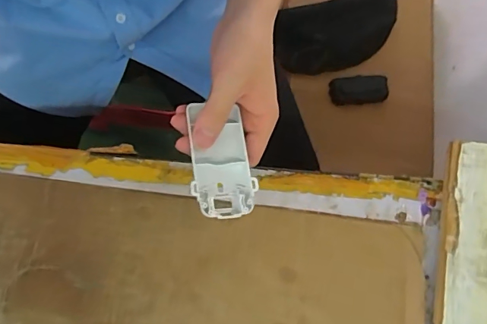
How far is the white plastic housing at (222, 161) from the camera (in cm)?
33.9
